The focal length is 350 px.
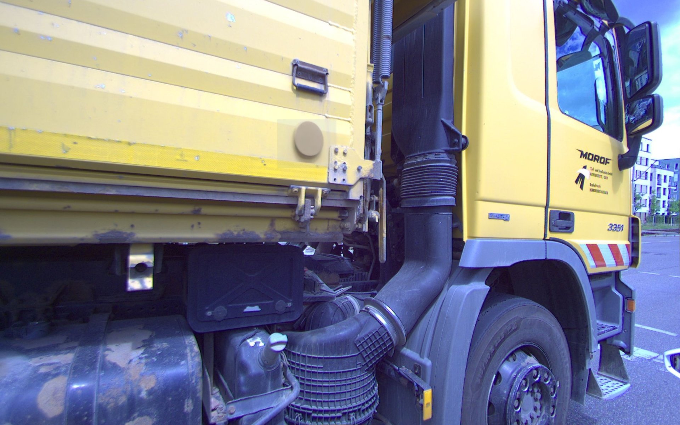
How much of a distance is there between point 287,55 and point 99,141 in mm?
658

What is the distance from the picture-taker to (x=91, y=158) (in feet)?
3.61

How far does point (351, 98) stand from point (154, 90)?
69cm

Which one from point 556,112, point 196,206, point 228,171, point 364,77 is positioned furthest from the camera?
point 556,112

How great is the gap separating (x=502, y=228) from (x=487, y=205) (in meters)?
0.13

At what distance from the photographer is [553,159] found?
1917mm

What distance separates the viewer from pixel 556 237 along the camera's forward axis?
77.0 inches

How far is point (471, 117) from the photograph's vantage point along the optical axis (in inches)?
65.5

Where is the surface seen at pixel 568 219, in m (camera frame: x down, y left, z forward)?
(0.02, -1.36, 2.09)

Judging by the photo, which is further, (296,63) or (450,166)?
(450,166)

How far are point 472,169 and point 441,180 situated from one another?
9.1 inches

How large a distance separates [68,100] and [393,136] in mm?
1633

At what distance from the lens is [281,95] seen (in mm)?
1175

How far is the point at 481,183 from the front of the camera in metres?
1.44

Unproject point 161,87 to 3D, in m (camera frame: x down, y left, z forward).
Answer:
(-0.43, 0.64, 1.23)

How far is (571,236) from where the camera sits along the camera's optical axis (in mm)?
2064

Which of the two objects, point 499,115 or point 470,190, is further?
point 499,115

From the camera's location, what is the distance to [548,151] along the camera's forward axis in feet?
6.32

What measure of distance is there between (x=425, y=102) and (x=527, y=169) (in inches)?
22.3

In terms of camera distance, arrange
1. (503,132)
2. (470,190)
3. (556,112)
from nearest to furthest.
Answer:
(470,190)
(503,132)
(556,112)

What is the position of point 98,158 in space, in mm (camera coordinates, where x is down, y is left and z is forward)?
(-175, 780, 1116)

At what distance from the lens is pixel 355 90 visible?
127 centimetres

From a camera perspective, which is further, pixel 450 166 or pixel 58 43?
pixel 450 166
